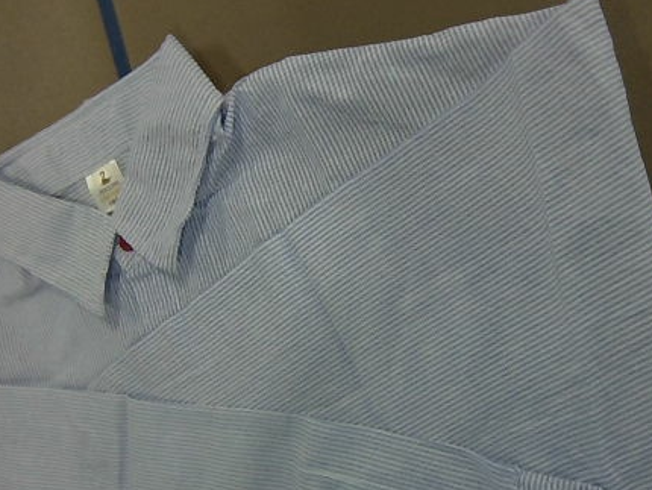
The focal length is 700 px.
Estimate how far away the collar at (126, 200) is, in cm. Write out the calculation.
True span ≈ 11.2 cm
Opposite edges: (67, 116), (175, 270)
Span in pixels = √((175 − 67)² + (270 − 116)²) = 188 px
Depth = focal length × true span ÷ span in pixels = 700 × 11.2 ÷ 188 = 41.7 cm
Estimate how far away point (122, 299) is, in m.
0.404
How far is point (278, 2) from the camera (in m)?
0.350
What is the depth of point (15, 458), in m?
0.446
